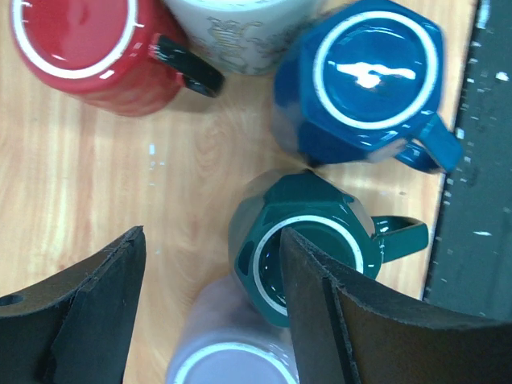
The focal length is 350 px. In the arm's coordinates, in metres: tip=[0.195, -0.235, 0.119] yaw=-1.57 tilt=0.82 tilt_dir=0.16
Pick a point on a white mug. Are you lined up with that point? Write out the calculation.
White mug: pixel (242, 30)
Going straight down, the gripper lands at: (237, 205)
Error right in the picture ≈ 0.009 m
Error up in the picture ≈ 0.094 m
Picture right, in the arm's axes = (cos(yaw), sin(yaw)) = (cos(-1.57), sin(-1.57)) = (0.001, -1.000)
Picture up, in the arm's axes = (-sin(yaw), cos(yaw)) = (1.000, 0.001)
Move = error right · picture right + error up · picture up = 0.009 · (0.001, -1.000) + 0.094 · (1.000, 0.001) = (0.094, -0.009) m
Target = tip + move = (0.195, -0.235) + (0.094, -0.009) = (0.289, -0.244) m
Distance to move = √(0.094² + (-0.009)²) = 0.094 m
Lined up (within 0.02 m)? 0.094 ≥ 0.02, so no
